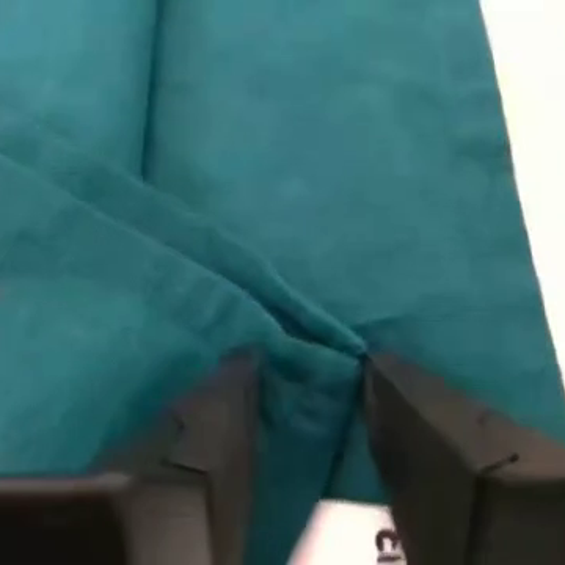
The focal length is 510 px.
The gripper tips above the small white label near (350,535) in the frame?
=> Yes.
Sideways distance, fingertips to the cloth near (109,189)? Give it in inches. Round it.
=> Left 2 inches.
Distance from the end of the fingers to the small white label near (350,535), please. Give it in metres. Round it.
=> Around 0.04 metres.
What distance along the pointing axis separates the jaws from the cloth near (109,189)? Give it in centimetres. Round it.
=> Around 3 centimetres.
